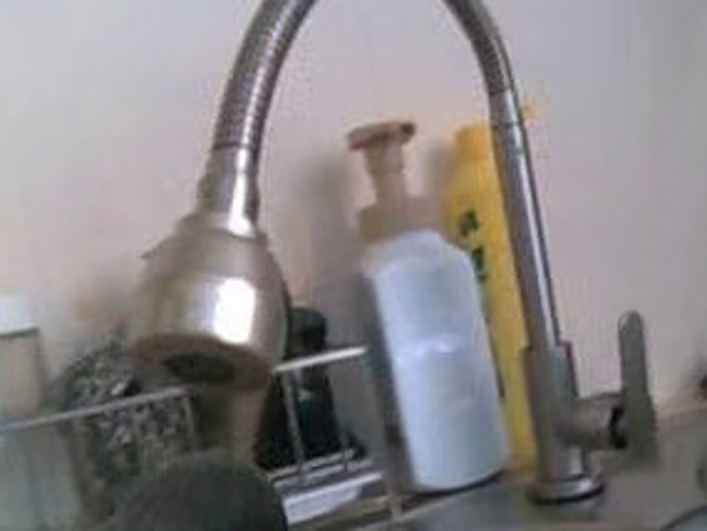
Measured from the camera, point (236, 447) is 474mm away.
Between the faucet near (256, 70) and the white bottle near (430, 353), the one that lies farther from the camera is the white bottle.
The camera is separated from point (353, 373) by 499mm.
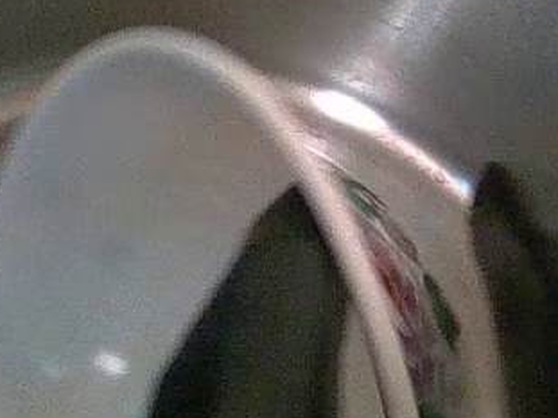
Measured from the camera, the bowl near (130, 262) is 158mm away.
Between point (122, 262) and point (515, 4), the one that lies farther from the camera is point (515, 4).
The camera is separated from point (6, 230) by 156mm.
